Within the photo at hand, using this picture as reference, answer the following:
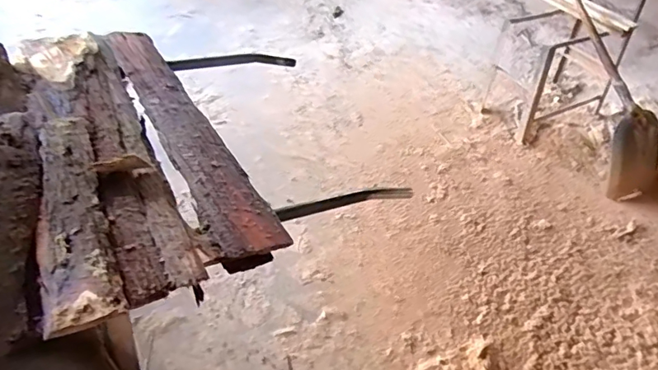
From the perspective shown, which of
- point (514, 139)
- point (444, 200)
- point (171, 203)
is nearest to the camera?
point (171, 203)

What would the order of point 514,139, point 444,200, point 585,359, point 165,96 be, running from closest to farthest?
point 165,96 → point 585,359 → point 444,200 → point 514,139

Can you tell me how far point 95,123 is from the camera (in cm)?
112.6

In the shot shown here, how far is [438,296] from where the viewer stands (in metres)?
1.70

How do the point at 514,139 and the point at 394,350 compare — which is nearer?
the point at 394,350

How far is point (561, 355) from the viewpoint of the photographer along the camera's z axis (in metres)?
1.51

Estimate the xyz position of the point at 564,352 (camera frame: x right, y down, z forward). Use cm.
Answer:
(73.7, 52.4, 151.6)

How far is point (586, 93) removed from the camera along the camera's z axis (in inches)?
98.24

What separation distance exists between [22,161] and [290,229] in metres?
1.03

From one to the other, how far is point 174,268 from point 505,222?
1446mm

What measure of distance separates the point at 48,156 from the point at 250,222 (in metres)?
0.44

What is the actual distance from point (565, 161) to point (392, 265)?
3.382ft

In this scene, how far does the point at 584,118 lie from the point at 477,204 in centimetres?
87.8

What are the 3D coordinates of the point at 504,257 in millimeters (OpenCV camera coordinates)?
(656, 271, 1813)

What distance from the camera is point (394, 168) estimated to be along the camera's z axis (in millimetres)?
2171

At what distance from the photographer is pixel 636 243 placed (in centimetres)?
187.9

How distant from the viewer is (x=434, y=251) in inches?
72.45

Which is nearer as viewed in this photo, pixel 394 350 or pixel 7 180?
pixel 7 180

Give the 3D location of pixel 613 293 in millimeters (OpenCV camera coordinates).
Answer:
(1007, 385, 1703)

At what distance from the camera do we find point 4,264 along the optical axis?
806mm

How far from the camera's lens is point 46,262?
83.7 cm

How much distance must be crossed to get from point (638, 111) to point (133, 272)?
2.01 metres

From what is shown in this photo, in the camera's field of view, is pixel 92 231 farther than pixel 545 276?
No
